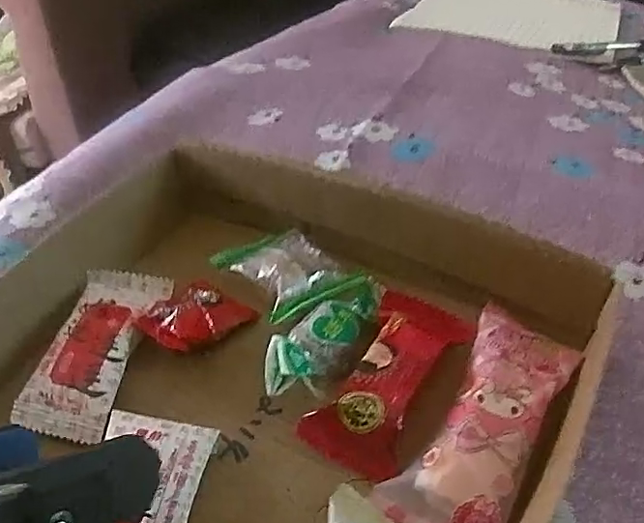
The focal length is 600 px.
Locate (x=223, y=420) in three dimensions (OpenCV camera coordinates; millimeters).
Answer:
(-32, 52, 189)

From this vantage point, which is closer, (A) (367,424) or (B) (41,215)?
(A) (367,424)

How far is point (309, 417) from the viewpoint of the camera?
0.584 feet

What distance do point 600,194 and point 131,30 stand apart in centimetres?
124.6

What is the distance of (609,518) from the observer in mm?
155

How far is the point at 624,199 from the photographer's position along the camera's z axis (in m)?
0.277

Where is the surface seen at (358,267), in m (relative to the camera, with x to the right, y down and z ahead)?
(0.015, 0.002, 0.241)

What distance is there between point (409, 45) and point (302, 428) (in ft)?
1.156

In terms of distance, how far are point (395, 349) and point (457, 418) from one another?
1.27 inches

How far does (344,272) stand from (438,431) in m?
0.076

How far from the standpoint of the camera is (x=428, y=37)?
0.456 metres

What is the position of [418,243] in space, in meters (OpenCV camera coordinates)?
(0.036, -0.007, 0.221)

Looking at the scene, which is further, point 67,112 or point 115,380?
point 67,112

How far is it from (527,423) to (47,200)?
0.264m

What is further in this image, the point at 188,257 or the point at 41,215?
the point at 41,215

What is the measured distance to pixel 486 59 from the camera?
16.55 inches

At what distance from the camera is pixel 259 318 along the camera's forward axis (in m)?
0.225

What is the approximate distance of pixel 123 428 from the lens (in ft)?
0.579

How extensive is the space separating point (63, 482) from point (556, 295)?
0.166 metres

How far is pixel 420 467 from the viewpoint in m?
0.158

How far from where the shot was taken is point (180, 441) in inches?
6.80

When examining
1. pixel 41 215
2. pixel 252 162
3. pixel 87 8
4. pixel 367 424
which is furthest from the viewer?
pixel 87 8

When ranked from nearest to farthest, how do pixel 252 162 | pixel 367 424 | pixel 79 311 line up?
1. pixel 367 424
2. pixel 79 311
3. pixel 252 162
